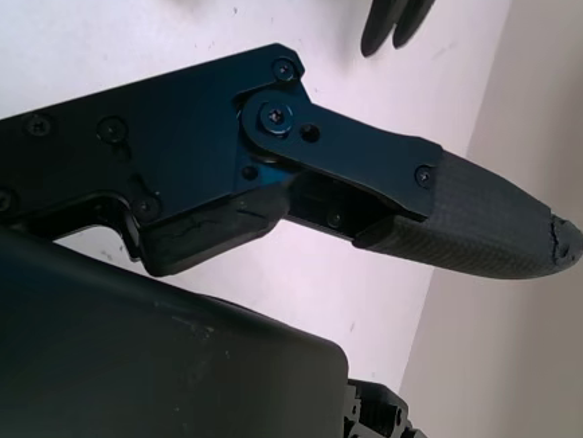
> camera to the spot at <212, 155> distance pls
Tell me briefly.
Depth: 8.3 centimeters.
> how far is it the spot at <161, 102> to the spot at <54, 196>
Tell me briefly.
Approximately 2.1 centimeters.
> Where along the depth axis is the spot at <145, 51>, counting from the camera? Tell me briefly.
Maybe 23.4 centimeters.
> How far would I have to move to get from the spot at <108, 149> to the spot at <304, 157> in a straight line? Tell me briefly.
3.0 centimeters or so.
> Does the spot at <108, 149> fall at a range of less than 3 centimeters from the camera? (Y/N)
N
